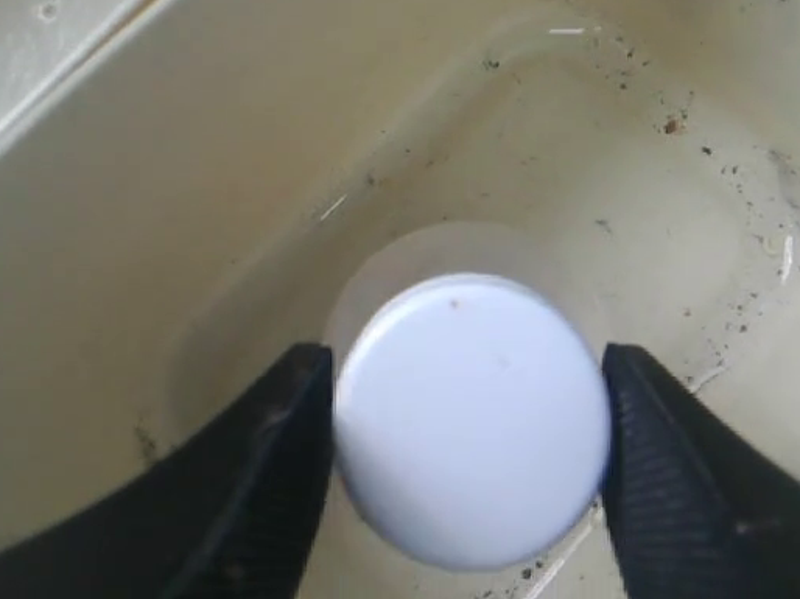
I'd like to know the width of the bottle cap.
A: 0.7cm
B: 3.7cm
C: 2.1cm
D: 1.2cm
B
Depth reading at the bottle cap?
A: 4.6cm
B: 10.2cm
B
